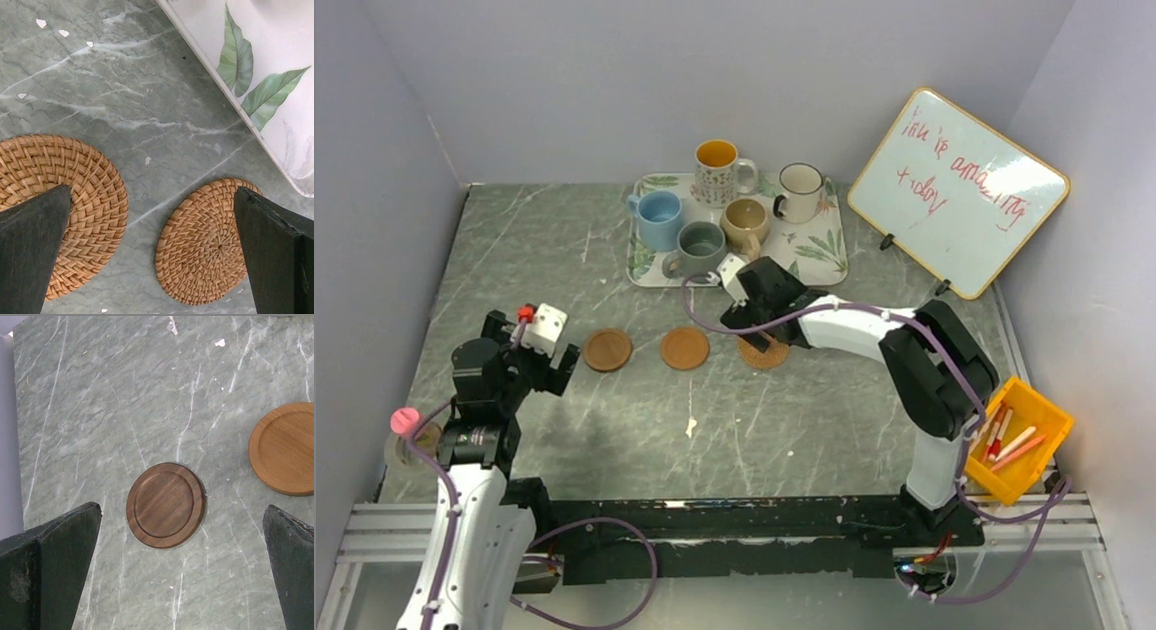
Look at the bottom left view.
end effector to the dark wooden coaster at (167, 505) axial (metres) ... 0.079
